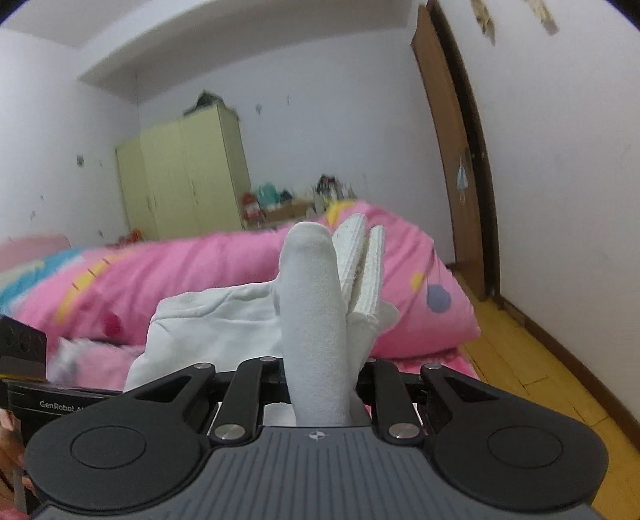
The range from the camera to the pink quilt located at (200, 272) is 45.9 cm.
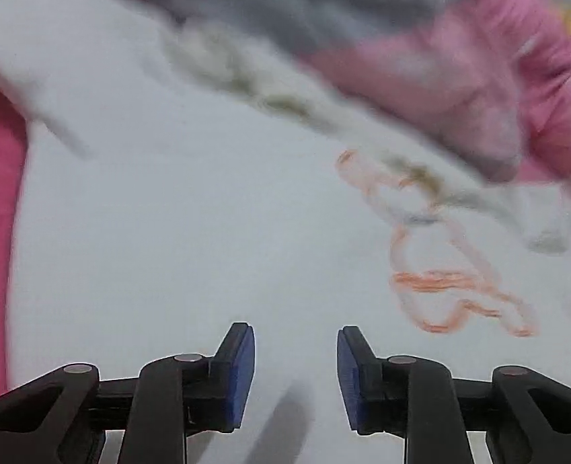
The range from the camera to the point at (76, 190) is 19.4 cm.
